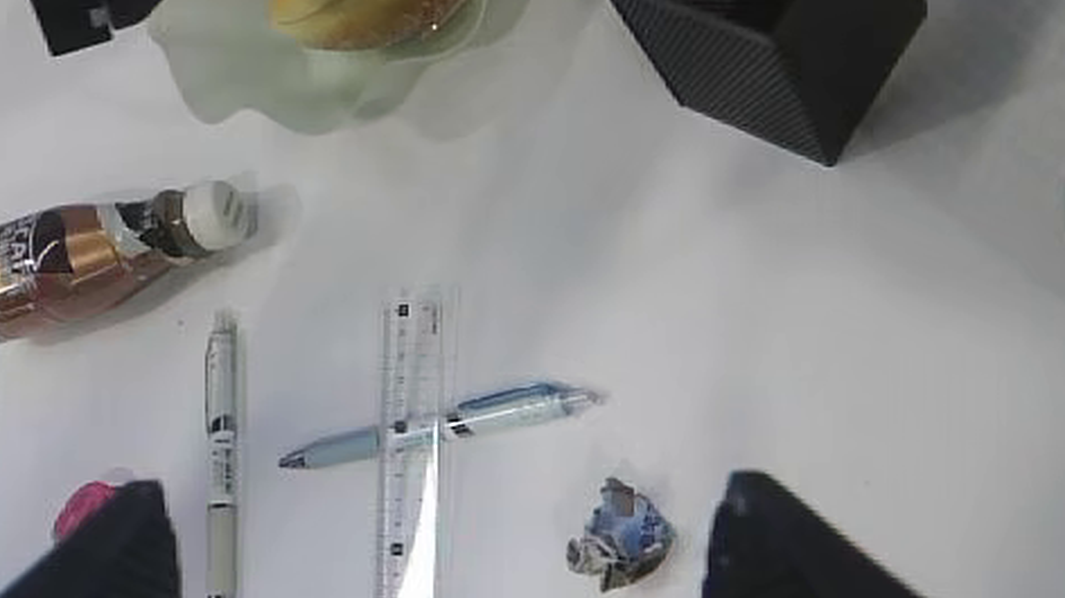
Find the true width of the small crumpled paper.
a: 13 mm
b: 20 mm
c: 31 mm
c
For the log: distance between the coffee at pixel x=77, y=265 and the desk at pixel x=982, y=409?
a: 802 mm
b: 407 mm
b
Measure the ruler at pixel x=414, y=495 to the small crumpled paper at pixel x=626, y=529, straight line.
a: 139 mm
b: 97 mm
b
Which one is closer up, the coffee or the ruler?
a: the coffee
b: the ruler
b
